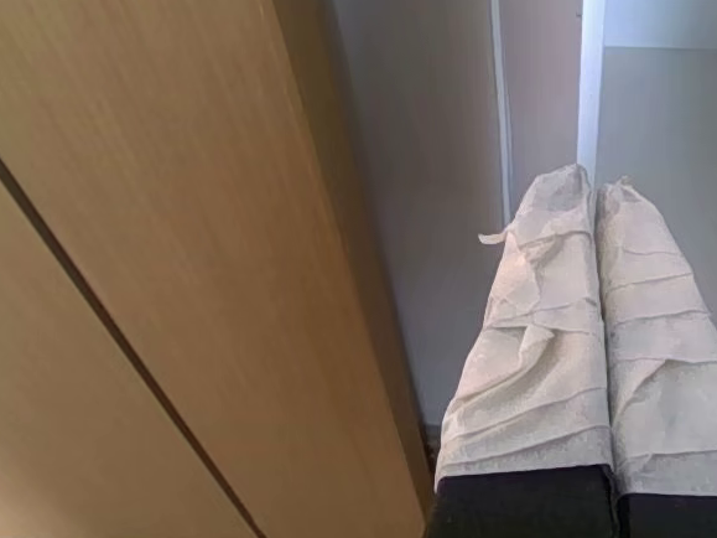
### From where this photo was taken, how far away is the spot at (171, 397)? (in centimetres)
48.6 centimetres

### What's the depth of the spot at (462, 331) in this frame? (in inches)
25.9 inches

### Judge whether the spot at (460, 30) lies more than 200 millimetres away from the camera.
yes

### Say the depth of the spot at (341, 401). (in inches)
18.7 inches

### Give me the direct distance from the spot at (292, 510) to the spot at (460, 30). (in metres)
0.372 metres

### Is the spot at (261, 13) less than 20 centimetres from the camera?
no

